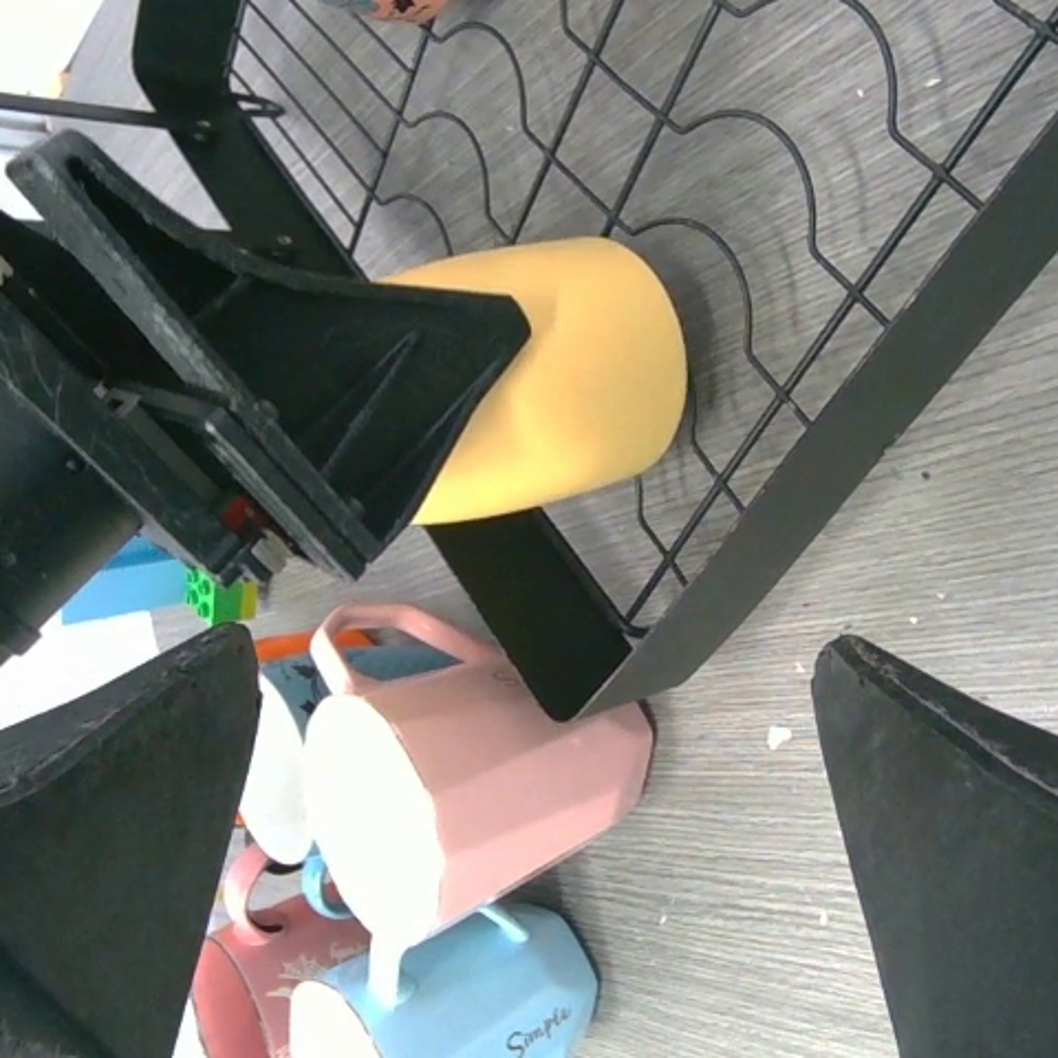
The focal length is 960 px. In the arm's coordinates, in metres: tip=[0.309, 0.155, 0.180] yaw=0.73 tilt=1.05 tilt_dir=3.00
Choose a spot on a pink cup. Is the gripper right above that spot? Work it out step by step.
Pink cup: at (463, 787)
Where the gripper would land: (998, 548)
Error right in the image ≈ -0.117 m
Error up in the image ≈ -0.078 m
Image right, in the arm's axes = (cos(yaw), sin(yaw)) = (cos(0.73), sin(0.73)) = (0.745, 0.667)
Image up, in the arm's axes = (-sin(yaw), cos(yaw)) = (-0.667, 0.745)
Move = error right * image right + error up * image up = -0.117 * (0.745, 0.667) + (-0.078) * (-0.667, 0.745) = (-0.035, -0.136) m
Goal = tip + move = (0.309, 0.155) + (-0.035, -0.136) = (0.274, 0.019) m
Distance to move = sqrt((-0.035)^2 + (-0.136)^2) = 0.140 m
Lined up (within 0.02 m)? 0.140 >= 0.02, so no
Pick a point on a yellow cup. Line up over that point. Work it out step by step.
Yellow cup: at (574, 424)
Where the gripper would land: (998, 548)
Error right in the image ≈ -0.085 m
Error up in the image ≈ 0.034 m
Image right, in the arm's axes = (cos(yaw), sin(yaw)) = (cos(0.73), sin(0.73)) = (0.745, 0.667)
Image up, in the arm's axes = (-sin(yaw), cos(yaw)) = (-0.667, 0.745)
Move = error right * image right + error up * image up = -0.085 * (0.745, 0.667) + 0.034 * (-0.667, 0.745) = (-0.086, -0.031) m
Goal = tip + move = (0.309, 0.155) + (-0.086, -0.031) = (0.223, 0.124) m
Distance to move = sqrt((-0.086)^2 + (-0.031)^2) = 0.091 m
Lined up already (within 0.02 m)? 0.091 >= 0.02, so no
